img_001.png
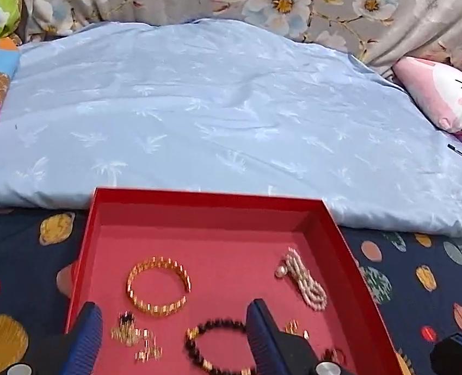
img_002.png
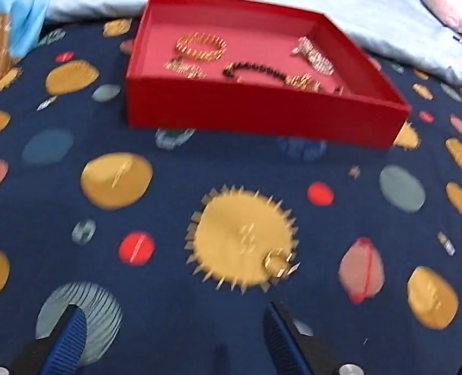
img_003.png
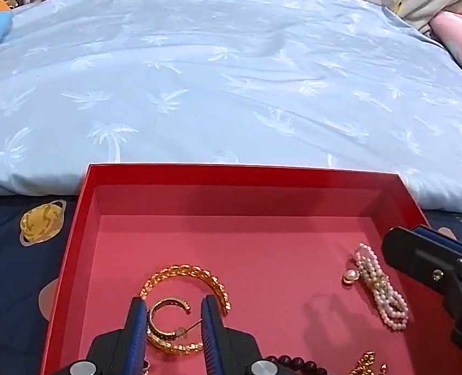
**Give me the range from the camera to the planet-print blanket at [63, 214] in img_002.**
roughly 0.191 metres

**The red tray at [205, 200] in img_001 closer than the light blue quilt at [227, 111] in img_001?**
yes

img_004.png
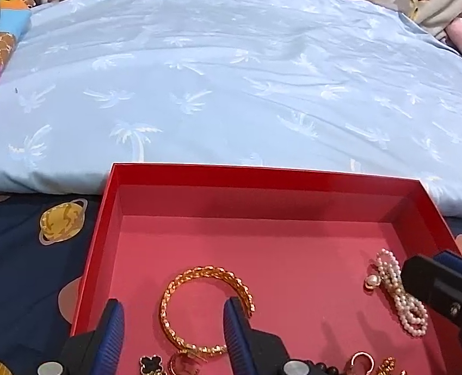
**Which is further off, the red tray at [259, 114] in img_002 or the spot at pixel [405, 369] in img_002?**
the red tray at [259, 114] in img_002

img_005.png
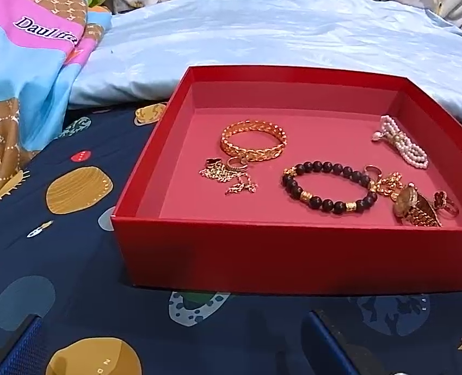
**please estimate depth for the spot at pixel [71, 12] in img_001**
roughly 0.879 metres

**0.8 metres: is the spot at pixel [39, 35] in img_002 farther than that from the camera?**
no

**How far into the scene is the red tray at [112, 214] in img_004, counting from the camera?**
roughly 0.202 metres

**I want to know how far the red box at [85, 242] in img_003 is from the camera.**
roughly 0.190 metres

